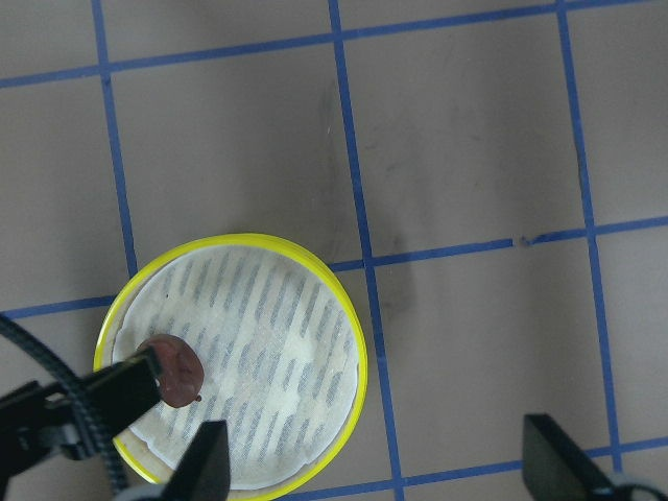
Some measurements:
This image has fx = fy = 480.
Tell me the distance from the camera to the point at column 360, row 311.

511 mm

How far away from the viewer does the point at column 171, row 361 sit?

389 mm

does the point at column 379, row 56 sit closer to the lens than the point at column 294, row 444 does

No

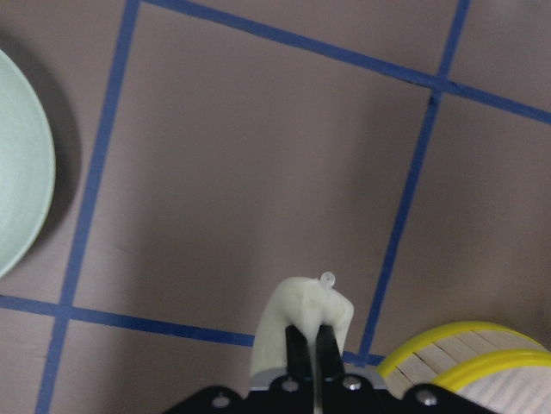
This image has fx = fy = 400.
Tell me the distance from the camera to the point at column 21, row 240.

270 mm

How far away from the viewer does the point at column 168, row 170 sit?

300 mm

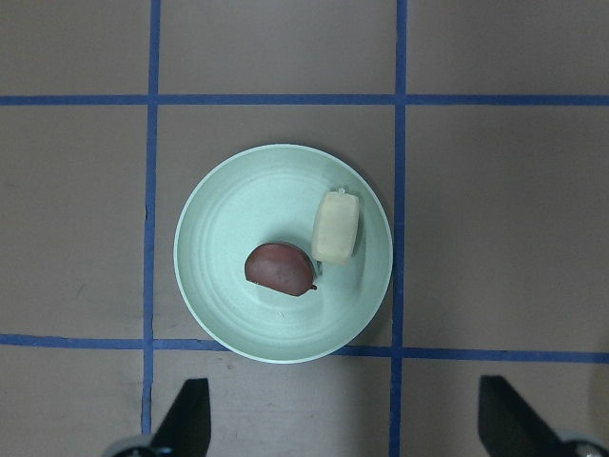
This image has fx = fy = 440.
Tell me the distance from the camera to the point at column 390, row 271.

396 mm

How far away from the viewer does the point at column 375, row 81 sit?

426 mm

